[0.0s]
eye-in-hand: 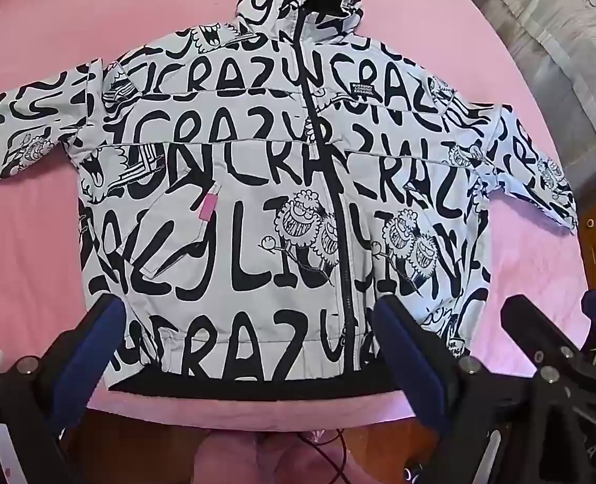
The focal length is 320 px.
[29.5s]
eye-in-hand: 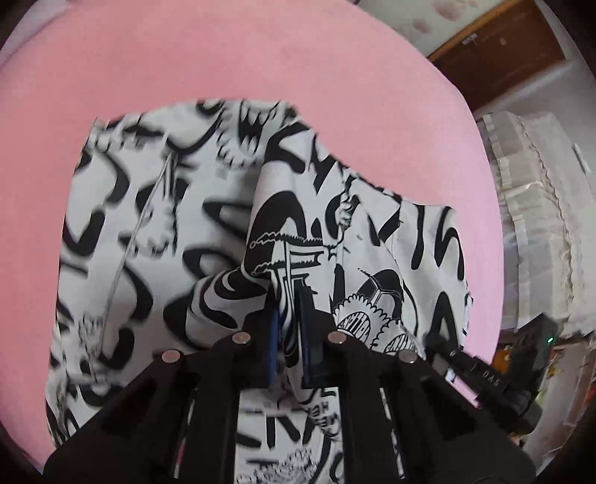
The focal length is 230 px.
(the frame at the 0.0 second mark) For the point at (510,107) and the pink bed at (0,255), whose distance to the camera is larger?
point at (510,107)
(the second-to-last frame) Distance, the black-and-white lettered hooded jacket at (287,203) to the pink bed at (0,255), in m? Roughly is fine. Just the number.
0.48
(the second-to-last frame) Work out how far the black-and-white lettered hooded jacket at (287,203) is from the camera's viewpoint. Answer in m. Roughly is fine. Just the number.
0.44
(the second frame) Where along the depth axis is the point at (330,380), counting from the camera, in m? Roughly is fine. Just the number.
0.07
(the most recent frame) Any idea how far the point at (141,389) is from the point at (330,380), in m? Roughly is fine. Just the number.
0.07
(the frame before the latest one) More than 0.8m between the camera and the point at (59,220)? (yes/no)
no
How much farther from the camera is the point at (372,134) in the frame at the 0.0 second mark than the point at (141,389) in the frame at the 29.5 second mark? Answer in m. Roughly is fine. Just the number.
0.45
